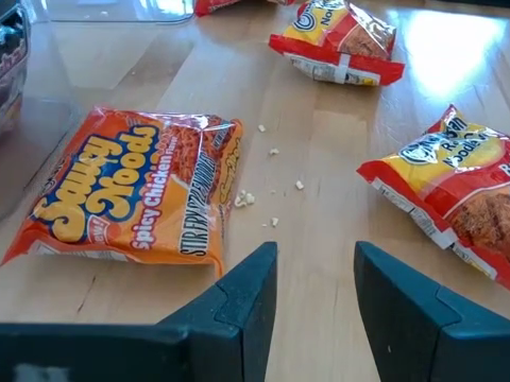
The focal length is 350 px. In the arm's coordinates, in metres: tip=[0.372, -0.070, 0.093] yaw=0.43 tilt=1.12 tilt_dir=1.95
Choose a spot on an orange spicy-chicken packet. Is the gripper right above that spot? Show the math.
Orange spicy-chicken packet: at (136, 191)
Going straight down, the gripper lands at: (285, 358)
Offset right in the image ≈ -0.087 m
Offset up in the image ≈ 0.073 m
Image right, in the arm's axes = (cos(yaw), sin(yaw)) = (cos(0.43), sin(0.43)) = (0.909, 0.417)
Image up, in the arm's axes = (-sin(yaw), cos(yaw)) = (-0.417, 0.909)
Move = offset right * image right + offset up * image up = -0.087 * (0.909, 0.417) + 0.073 * (-0.417, 0.909) = (-0.110, 0.030) m
Goal = tip + move = (0.372, -0.070) + (-0.110, 0.030) = (0.262, -0.040) m
Length of the move = sqrt((-0.110)^2 + 0.030^2) = 0.114 m
Lined up (within 0.02 m)? 0.114 >= 0.02, so no
